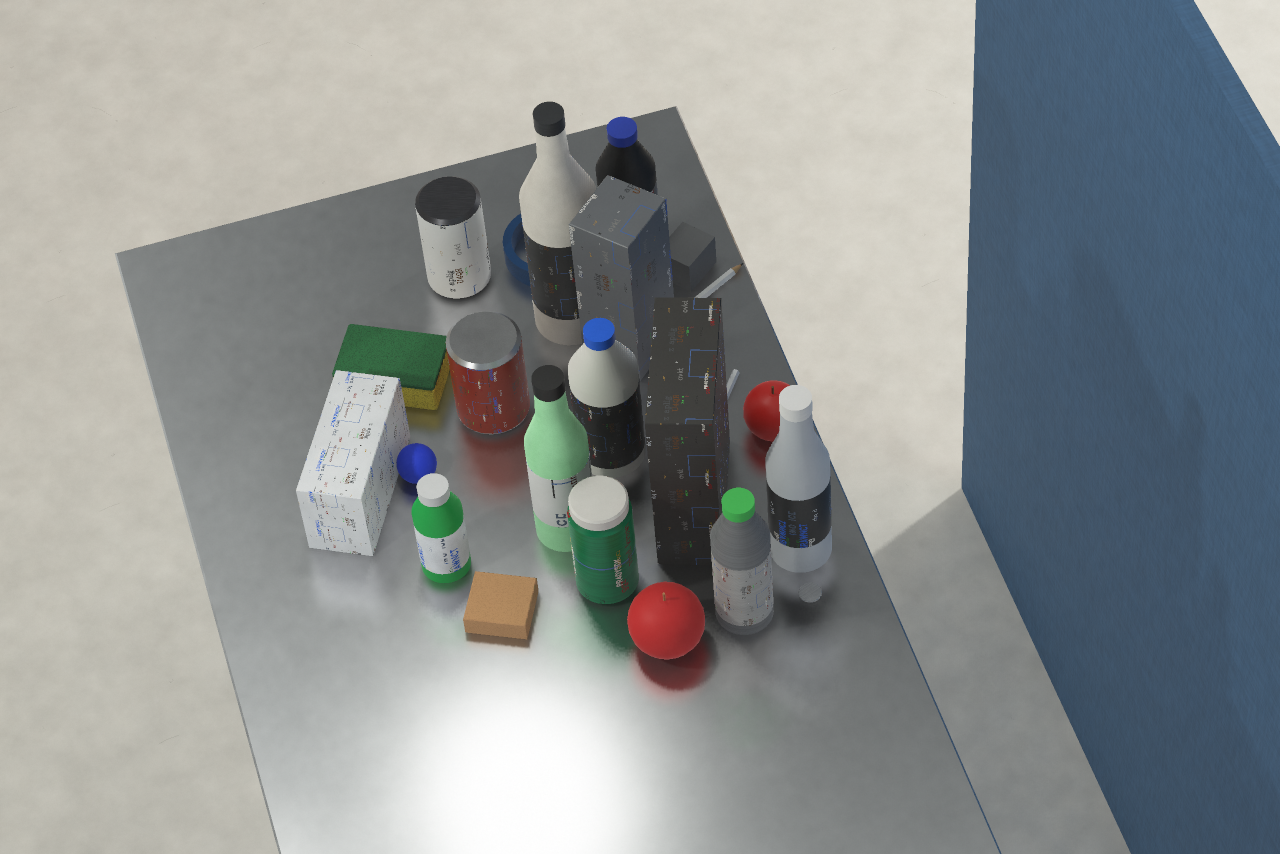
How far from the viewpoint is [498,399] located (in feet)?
10.64

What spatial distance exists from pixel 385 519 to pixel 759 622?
1.283ft

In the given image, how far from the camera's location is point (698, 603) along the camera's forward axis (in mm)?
3085

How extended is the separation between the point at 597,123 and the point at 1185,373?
165.2 cm

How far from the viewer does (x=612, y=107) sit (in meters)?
4.72

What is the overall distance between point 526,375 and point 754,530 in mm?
363

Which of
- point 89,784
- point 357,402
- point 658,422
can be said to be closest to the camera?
point 658,422

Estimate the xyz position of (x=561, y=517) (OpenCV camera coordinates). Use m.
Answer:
(-0.075, 0.086, 3.150)

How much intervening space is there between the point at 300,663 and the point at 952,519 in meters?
1.33

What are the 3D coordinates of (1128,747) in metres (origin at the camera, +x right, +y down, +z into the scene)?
(0.561, 0.368, 3.802)

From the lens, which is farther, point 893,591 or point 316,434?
point 893,591

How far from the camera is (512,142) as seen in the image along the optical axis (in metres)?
4.69

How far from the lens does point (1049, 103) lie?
11.201 ft

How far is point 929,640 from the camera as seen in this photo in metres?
4.13

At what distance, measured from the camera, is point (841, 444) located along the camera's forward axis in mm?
4326

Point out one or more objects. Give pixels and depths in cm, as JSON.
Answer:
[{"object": "coin", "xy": [810, 592], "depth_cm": 314.5}, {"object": "can", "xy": [488, 372], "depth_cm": 320.7}]

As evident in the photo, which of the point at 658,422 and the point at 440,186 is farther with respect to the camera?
the point at 440,186

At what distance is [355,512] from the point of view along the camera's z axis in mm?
3150
